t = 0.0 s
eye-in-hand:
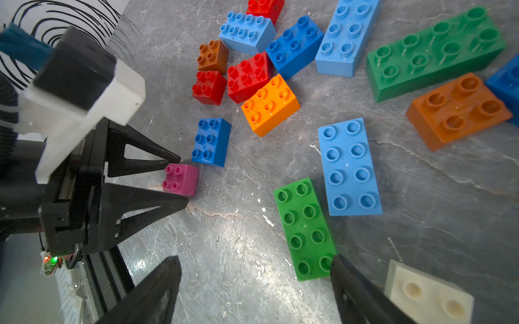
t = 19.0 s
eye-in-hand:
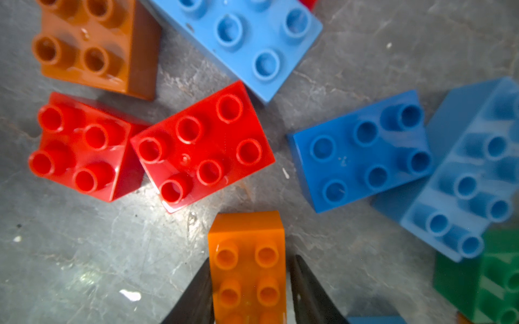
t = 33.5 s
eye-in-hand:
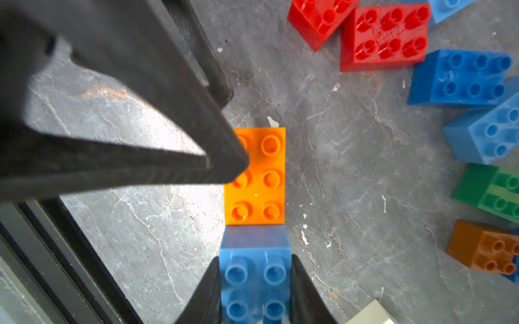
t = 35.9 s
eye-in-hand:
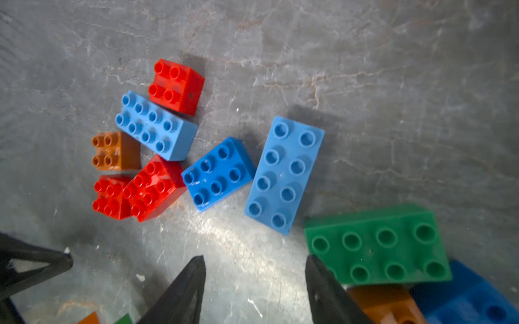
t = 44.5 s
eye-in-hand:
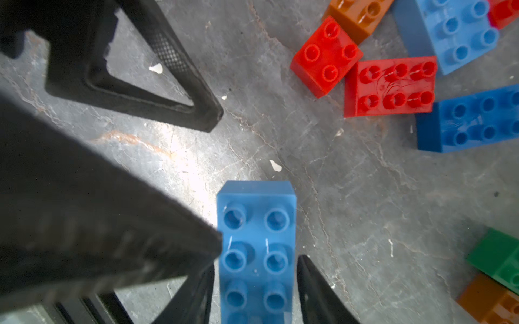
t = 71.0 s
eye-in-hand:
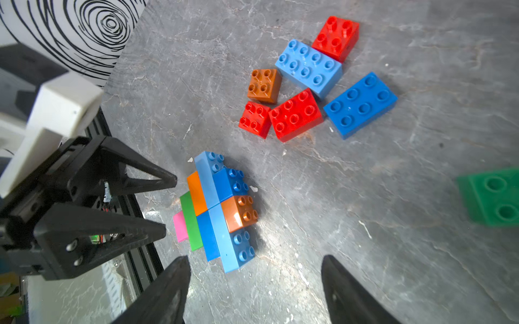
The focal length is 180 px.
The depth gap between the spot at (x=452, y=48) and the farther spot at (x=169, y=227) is 13.0 centimetres.
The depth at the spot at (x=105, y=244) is 16.1 centimetres.
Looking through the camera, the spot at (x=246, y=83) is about 24.3 centimetres away.
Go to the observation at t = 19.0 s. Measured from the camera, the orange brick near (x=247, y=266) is 7.7 centimetres away.
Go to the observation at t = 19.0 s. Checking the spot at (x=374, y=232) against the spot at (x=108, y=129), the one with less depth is the spot at (x=108, y=129).
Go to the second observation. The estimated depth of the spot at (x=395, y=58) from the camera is 8.3 centimetres.
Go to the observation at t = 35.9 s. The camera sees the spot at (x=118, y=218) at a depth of 15.8 centimetres.
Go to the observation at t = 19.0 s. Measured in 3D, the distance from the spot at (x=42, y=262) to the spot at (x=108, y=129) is 9.2 centimetres.
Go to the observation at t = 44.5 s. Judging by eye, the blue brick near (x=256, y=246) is 7.4 centimetres from the camera.
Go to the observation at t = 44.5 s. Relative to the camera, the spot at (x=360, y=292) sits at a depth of 15.9 centimetres.
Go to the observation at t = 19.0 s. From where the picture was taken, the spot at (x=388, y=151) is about 7.0 centimetres away.
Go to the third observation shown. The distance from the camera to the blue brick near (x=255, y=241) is 8.4 centimetres.
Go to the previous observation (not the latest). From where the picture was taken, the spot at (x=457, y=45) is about 10.6 centimetres away.
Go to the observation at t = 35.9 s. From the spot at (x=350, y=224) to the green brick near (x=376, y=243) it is 1.5 centimetres.
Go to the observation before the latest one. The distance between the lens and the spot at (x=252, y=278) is 7.6 centimetres.
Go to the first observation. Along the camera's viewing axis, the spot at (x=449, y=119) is 10.8 centimetres out.
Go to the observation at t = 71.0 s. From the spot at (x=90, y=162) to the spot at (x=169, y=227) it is 14.7 centimetres.
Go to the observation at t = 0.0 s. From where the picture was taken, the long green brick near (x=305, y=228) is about 13.4 centimetres away.
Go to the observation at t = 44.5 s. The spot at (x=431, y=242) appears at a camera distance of 14.9 centimetres.
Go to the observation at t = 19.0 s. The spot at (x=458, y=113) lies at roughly 7.6 centimetres from the camera.
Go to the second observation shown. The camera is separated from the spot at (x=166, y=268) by 9.7 centimetres.
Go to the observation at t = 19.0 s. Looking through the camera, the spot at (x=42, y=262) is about 9.7 centimetres away.
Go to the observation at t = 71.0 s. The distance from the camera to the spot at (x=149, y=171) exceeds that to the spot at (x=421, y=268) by 5.9 centimetres.
